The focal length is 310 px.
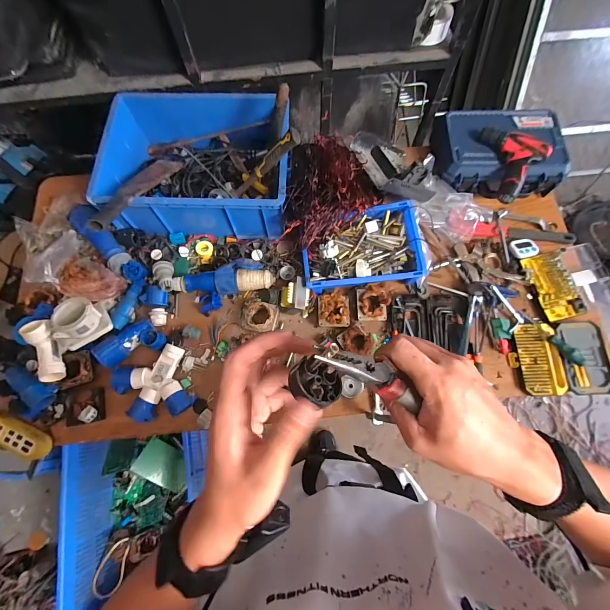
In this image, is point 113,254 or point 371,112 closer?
point 113,254

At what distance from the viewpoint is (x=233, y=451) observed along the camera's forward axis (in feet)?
0.666

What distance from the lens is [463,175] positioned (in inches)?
35.59

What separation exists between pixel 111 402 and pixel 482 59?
216.6 cm

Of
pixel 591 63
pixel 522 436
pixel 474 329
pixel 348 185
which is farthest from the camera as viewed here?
pixel 591 63

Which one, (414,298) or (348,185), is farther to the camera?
(414,298)

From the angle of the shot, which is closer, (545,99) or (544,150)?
(544,150)

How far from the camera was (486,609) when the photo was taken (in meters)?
0.240

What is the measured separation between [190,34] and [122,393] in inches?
35.70

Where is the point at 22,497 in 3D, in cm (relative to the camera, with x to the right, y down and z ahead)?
(-121.0, 82.5, 135.1)

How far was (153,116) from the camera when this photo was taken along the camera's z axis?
973 millimetres

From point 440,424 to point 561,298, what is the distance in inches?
35.16

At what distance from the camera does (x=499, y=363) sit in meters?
0.834

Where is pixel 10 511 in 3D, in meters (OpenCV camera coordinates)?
(-1.237, 0.869, 1.323)

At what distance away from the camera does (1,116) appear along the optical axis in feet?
4.794

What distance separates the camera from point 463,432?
8.58 inches

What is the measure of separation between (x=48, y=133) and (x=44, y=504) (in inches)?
67.67

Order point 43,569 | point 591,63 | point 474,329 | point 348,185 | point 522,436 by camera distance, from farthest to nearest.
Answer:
point 591,63 → point 43,569 → point 474,329 → point 348,185 → point 522,436

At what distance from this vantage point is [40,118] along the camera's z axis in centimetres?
152.1

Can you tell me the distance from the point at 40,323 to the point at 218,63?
811 mm

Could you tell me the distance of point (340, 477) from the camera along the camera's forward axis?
52.4cm

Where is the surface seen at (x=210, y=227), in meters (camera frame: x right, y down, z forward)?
(-0.269, -0.221, 0.904)

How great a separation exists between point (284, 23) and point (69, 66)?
605mm
